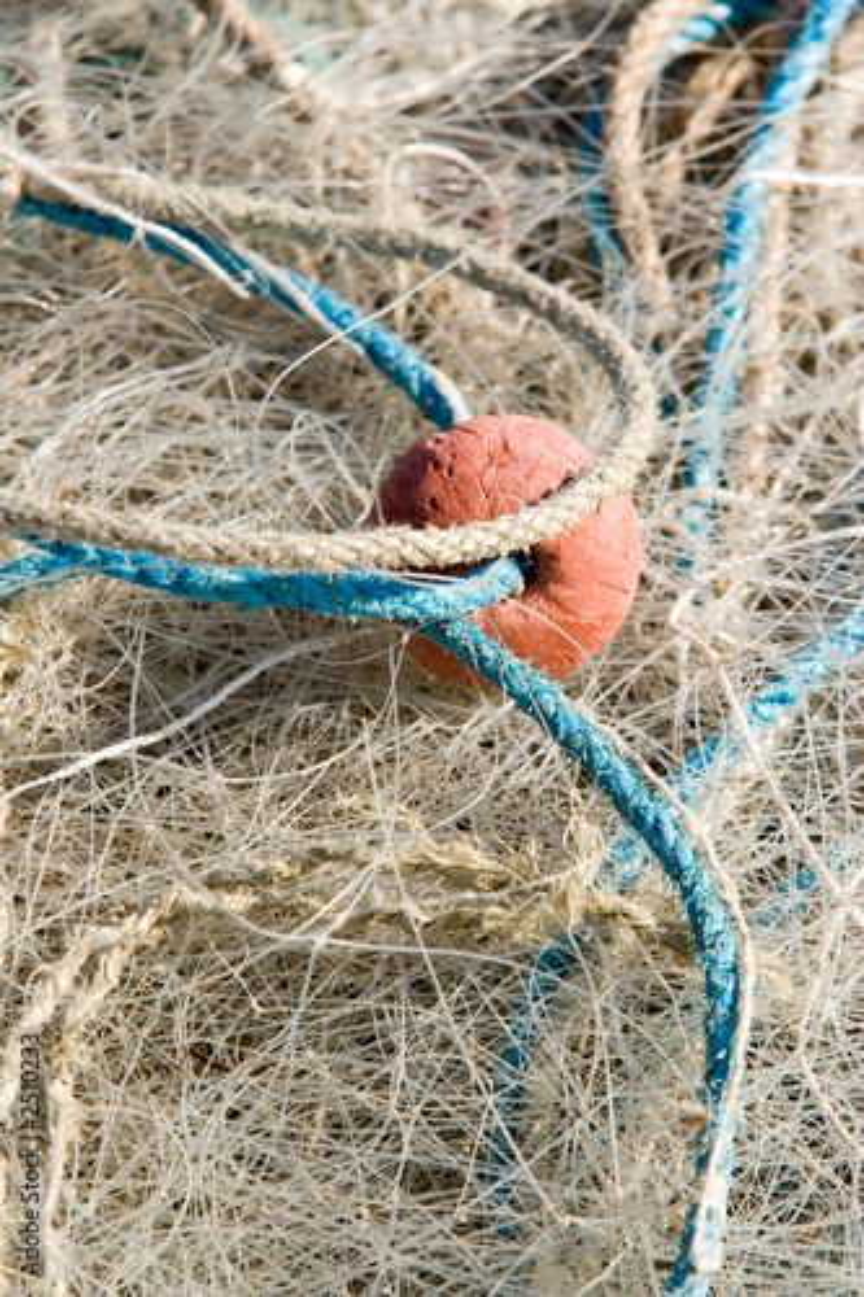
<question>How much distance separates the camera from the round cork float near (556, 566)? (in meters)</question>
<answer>0.548</answer>
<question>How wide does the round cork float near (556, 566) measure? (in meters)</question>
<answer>0.075</answer>
